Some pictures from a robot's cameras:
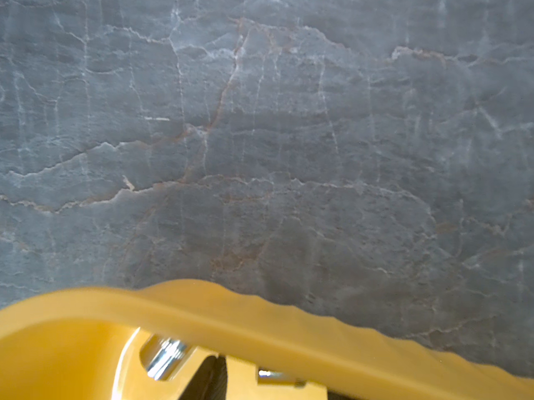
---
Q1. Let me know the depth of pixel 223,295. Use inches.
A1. Estimated at 4.7 in.

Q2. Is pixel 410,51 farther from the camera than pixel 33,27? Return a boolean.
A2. False

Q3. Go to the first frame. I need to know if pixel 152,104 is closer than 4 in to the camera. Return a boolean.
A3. False

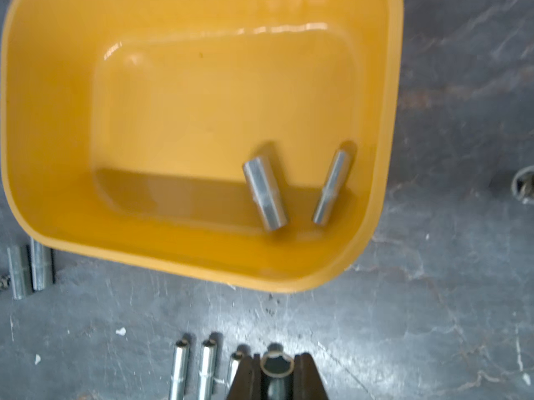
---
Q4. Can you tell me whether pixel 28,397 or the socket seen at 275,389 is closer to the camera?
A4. That's the socket seen at 275,389.

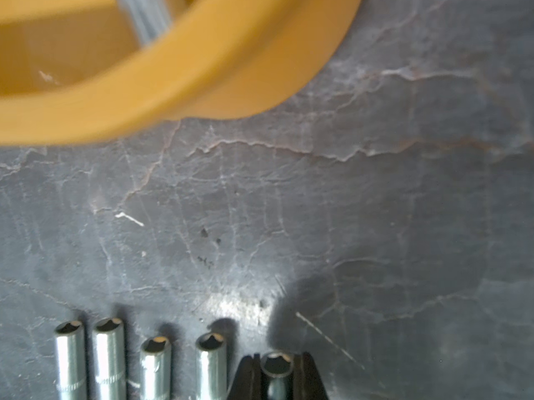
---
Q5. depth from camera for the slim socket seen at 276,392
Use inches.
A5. I'd say 3.0 in.

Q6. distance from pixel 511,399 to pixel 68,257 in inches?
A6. It's about 7.0 in.

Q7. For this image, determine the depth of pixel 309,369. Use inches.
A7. 3.2 in from the camera.

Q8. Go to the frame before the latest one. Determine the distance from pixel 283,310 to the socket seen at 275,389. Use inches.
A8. Roughly 5.2 in.

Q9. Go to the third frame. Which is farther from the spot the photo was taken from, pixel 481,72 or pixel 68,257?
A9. It would be pixel 68,257.

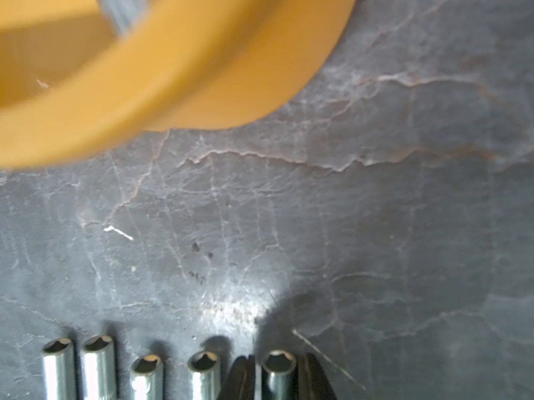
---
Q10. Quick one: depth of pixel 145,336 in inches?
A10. Maybe 4.6 in.

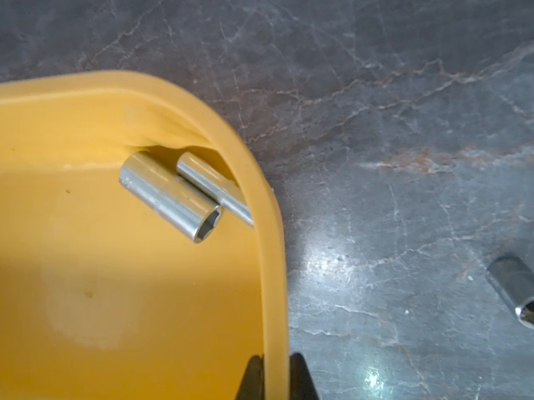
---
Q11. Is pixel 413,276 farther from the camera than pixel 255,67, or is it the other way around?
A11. Pixel 413,276 sits farther back.

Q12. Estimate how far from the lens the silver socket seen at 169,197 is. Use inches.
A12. I'd say 4.9 in.

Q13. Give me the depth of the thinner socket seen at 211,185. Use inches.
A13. Roughly 4.9 in.

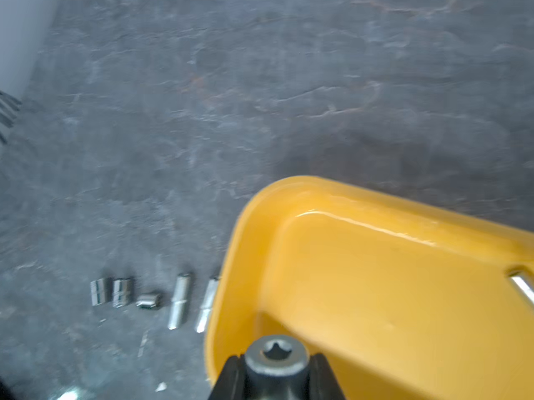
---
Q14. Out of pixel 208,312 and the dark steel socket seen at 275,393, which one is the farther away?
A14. pixel 208,312

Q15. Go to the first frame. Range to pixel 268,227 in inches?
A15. Looks like 4.8 in.

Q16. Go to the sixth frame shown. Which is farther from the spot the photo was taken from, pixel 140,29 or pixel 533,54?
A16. Pixel 140,29 is the farther one.

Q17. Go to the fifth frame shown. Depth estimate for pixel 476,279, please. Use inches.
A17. Estimated at 5.3 in.

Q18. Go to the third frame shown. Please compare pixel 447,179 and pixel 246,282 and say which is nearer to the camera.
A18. It's pixel 447,179.

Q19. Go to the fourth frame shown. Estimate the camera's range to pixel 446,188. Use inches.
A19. Roughly 3.0 in.

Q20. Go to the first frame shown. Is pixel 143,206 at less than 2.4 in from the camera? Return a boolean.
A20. False

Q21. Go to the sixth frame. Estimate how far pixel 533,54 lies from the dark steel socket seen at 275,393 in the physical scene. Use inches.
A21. I'd say 11.0 in.

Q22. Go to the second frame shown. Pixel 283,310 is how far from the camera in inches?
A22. Roughly 8.0 in from the viewpoint.

